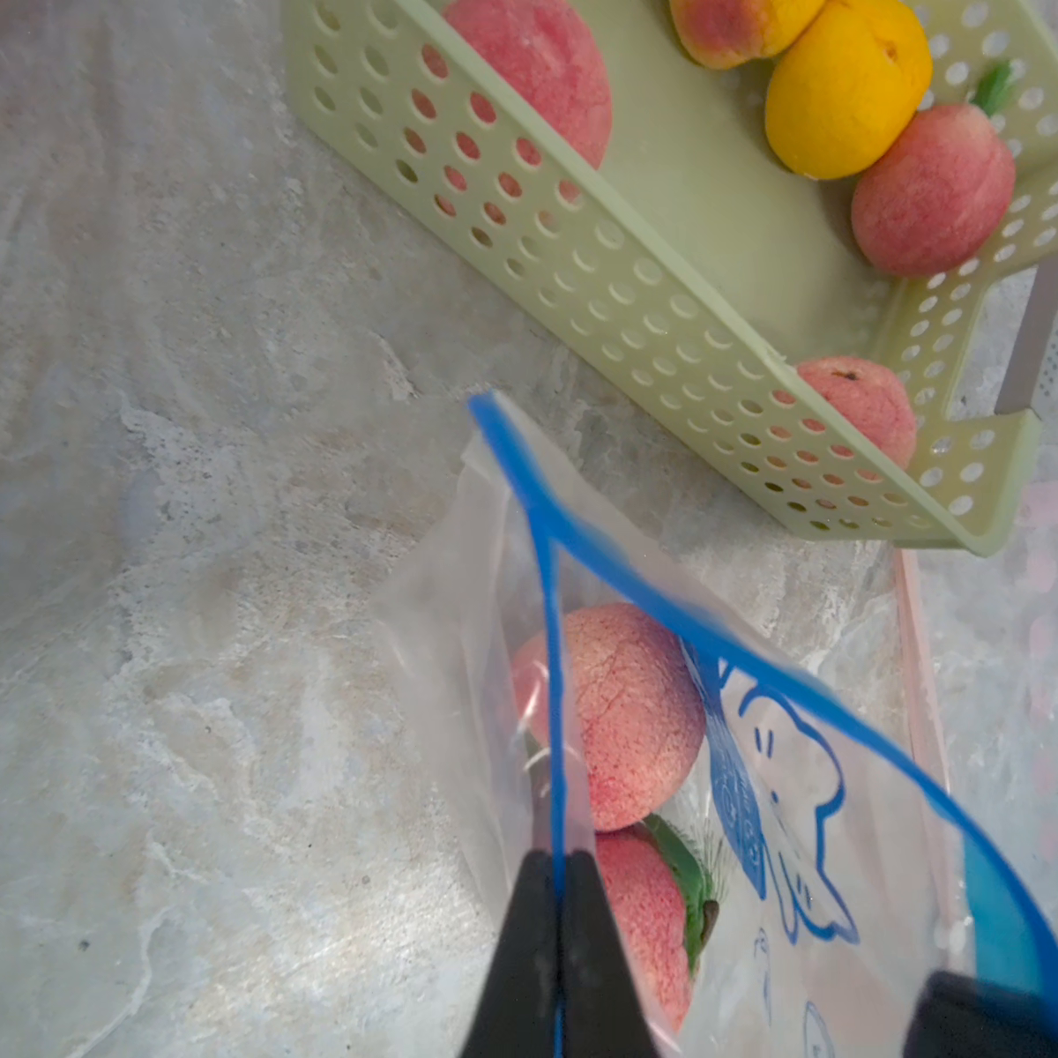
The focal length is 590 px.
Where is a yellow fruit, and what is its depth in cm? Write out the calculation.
Location: (852, 78)
Opposite edges: (795, 44), (901, 130)
Apparent size = √((901 − 795)² + (130 − 44)²) = 136 px
Real size ≈ 5.7 cm
Distance from the camera = focal length × real size / apparent size = 590 × 5.7 / 136 = 24.7 cm
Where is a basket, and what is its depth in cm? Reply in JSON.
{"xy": [705, 314], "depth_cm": 17.6}
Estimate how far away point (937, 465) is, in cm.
25.3
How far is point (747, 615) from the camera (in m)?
0.27
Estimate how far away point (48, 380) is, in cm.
17.0
